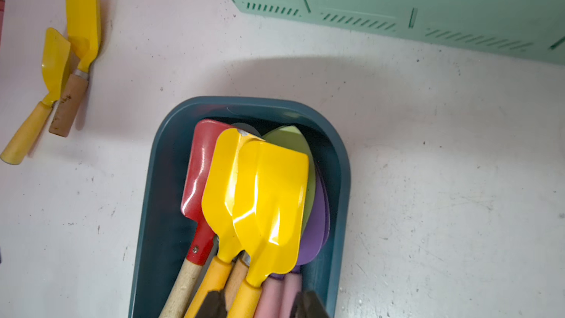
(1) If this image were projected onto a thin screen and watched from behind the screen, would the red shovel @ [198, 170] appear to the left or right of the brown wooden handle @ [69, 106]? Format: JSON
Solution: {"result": "left"}
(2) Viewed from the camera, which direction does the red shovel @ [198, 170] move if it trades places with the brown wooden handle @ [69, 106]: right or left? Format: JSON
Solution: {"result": "left"}
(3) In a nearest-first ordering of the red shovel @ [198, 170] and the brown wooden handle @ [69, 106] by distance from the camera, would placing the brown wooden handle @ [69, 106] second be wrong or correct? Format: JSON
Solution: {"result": "correct"}
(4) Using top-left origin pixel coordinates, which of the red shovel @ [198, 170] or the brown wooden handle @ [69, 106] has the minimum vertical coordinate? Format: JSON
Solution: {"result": "the brown wooden handle"}
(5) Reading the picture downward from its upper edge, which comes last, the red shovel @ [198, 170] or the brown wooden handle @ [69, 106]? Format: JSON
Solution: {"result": "the red shovel"}
